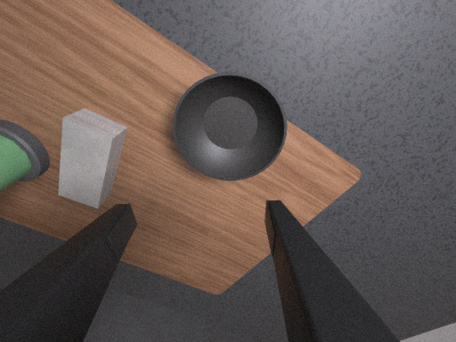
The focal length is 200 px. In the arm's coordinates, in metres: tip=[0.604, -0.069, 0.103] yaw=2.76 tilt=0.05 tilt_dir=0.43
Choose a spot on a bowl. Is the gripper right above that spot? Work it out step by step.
Bowl: pixel (230, 126)
Where the gripper would land: (219, 121)
Offset right in the image ≈ 0.013 m
Offset up in the image ≈ -0.006 m
Image right, in the arm's axes = (cos(yaw), sin(yaw)) = (cos(2.76), sin(2.76)) = (-0.928, 0.372)
Image up, in the arm's axes = (-sin(yaw), cos(yaw)) = (-0.372, -0.928)
Move = offset right × image right + offset up × image up = 0.013 × (-0.928, 0.372) + (-0.006) × (-0.372, -0.928) = (-0.010, 0.010) m
Target = tip + move = (0.604, -0.069) + (-0.010, 0.010) = (0.594, -0.059) m
Length of the move = √((-0.010)² + 0.010²) = 0.014 m
Lined up (within 0.02 m)? 0.014 < 0.02, so yes
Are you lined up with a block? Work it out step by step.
Block: pixel (89, 157)
Where the gripper would land: (219, 121)
Offset right in the image ≈ -0.162 m
Offset up in the image ≈ -0.029 m
Image right, in the arm's axes = (cos(yaw), sin(yaw)) = (cos(2.76), sin(2.76)) = (-0.928, 0.372)
Image up, in the arm's axes = (-sin(yaw), cos(yaw)) = (-0.372, -0.928)
Move = offset right × image right + offset up × image up = -0.162 × (-0.928, 0.372) + (-0.029) × (-0.372, -0.928) = (0.161, -0.033) m
Target = tip + move = (0.604, -0.069) + (0.161, -0.033) = (0.765, -0.102) m
Length of the move = √(0.161² + (-0.033)²) = 0.164 m
Lined up (within 0.02 m)? 0.164 ≥ 0.02, so no
